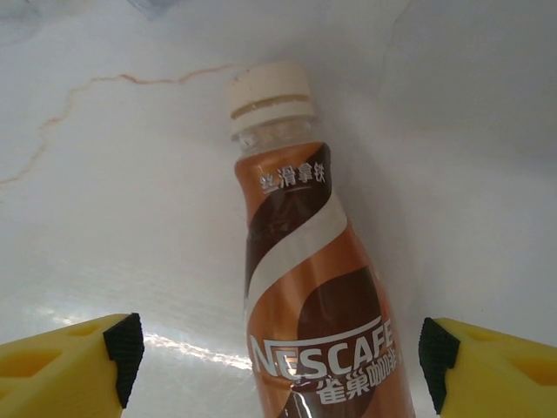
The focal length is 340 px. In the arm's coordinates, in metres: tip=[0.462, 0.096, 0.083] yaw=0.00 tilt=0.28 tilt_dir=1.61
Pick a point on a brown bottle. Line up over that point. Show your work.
Brown bottle: at (313, 287)
Where the gripper would land: (282, 306)
Gap right in the picture ≈ 0.010 m
Gap up in the picture ≈ 0.006 m
Picture right, in the arm's axes = (cos(yaw), sin(yaw)) = (cos(0.00), sin(0.00)) = (1.000, 0.000)
Picture up, in the arm's axes = (-sin(yaw), cos(yaw)) = (0.000, 1.000)
Move = gap right × picture right + gap up × picture up = 0.010 × (1.000, 0.000) + 0.006 × (0.000, 1.000) = (0.010, 0.006) m
New position = tip + move = (0.462, 0.096) + (0.010, 0.006) = (0.472, 0.102) m
Distance to move = √(0.010² + 0.006²) = 0.012 m
Already lined up (within 0.02 m)? 0.012 < 0.02, so yes
